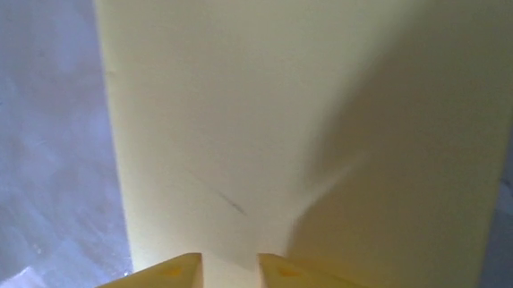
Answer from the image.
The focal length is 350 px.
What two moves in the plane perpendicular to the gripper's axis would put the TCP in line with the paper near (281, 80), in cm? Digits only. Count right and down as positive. [1.1, -5.0]
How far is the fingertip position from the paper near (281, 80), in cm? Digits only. 5.2
